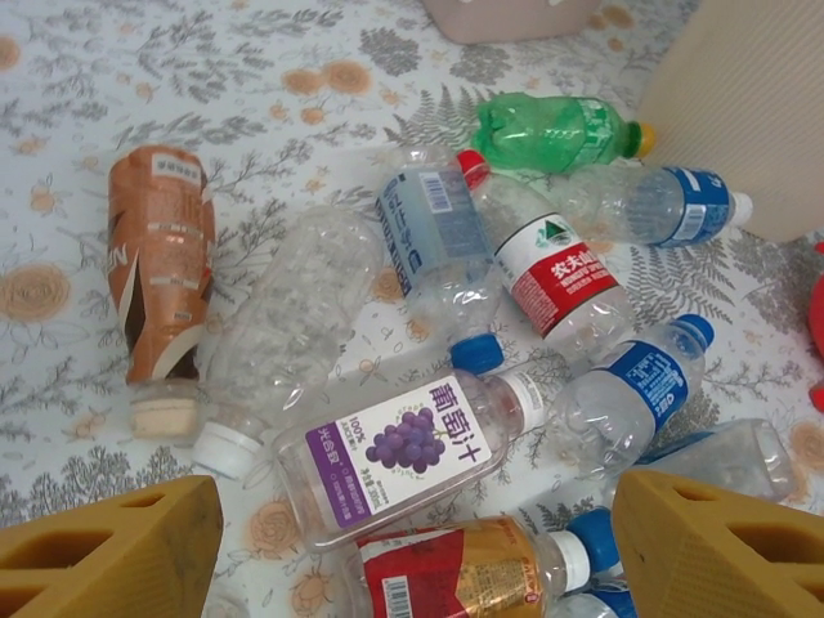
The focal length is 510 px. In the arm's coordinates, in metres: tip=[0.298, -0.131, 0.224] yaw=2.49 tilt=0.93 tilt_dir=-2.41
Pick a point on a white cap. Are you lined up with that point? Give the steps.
White cap: pixel (224, 451)
Where the gripper would land if lowered straight down: (332, 537)
Offset right in the image: about -0.056 m
Offset up in the image: about 0.039 m
Image right, in the arm's axes = (cos(yaw), sin(yaw)) = (cos(2.49), sin(2.49)) = (-0.795, 0.606)
Image up, in the arm's axes = (-sin(yaw), cos(yaw)) = (-0.606, -0.795)
Move = offset right * image right + offset up * image up = -0.056 * (-0.795, 0.606) + 0.039 * (-0.606, -0.795) = (0.021, -0.065) m
Target = tip + move = (0.298, -0.131) + (0.021, -0.065) = (0.319, -0.196) m
Distance to move = sqrt(0.021^2 + (-0.065)^2) = 0.068 m
Lined up (within 0.02 m)? 0.068 >= 0.02, so no
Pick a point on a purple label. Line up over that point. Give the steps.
Purple label: pixel (339, 475)
Where the gripper would land if lowered straight down: (332, 537)
Offset right in the image: about 0.002 m
Offset up in the image: about 0.029 m
Image right, in the arm's axes = (cos(yaw), sin(yaw)) = (cos(2.49), sin(2.49)) = (-0.795, 0.606)
Image up, in the arm's axes = (-sin(yaw), cos(yaw)) = (-0.606, -0.795)
Move = offset right * image right + offset up * image up = 0.002 * (-0.795, 0.606) + 0.029 * (-0.606, -0.795) = (-0.019, -0.022) m
Target = tip + move = (0.298, -0.131) + (-0.019, -0.022) = (0.279, -0.153) m
Distance to move = sqrt((-0.019)^2 + (-0.022)^2) = 0.029 m
Lined up already (within 0.02 m)? 0.029 >= 0.02, so no
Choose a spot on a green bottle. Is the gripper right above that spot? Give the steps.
Green bottle: pixel (554, 134)
Where the gripper would land if lowered straight down: (332, 537)
Offset right in the image: about 0.157 m
Offset up in the image: about 0.291 m
Image right, in the arm's axes = (cos(yaw), sin(yaw)) = (cos(2.49), sin(2.49)) = (-0.795, 0.606)
Image up, in the arm's axes = (-sin(yaw), cos(yaw)) = (-0.606, -0.795)
Move = offset right * image right + offset up * image up = 0.157 * (-0.795, 0.606) + 0.291 * (-0.606, -0.795) = (-0.301, -0.136) m
Target = tip + move = (0.298, -0.131) + (-0.301, -0.136) = (-0.003, -0.267) m
Distance to move = sqrt((-0.301)^2 + (-0.136)^2) = 0.330 m
Lined up (within 0.02 m)? 0.330 >= 0.02, so no
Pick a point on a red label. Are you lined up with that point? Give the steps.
Red label: pixel (568, 277)
Where the gripper would land if lowered straight down: (332, 537)
Offset right in the image: about 0.139 m
Offset up in the image: about 0.151 m
Image right, in the arm's axes = (cos(yaw), sin(yaw)) = (cos(2.49), sin(2.49)) = (-0.795, 0.606)
Image up, in the arm's axes = (-sin(yaw), cos(yaw)) = (-0.606, -0.795)
Move = offset right * image right + offset up * image up = 0.139 * (-0.795, 0.606) + 0.151 * (-0.606, -0.795) = (-0.202, -0.036) m
Target = tip + move = (0.298, -0.131) + (-0.202, -0.036) = (0.096, -0.167) m
Distance to move = sqrt((-0.202)^2 + (-0.036)^2) = 0.205 m
Lined up (within 0.02 m)? 0.205 >= 0.02, so no
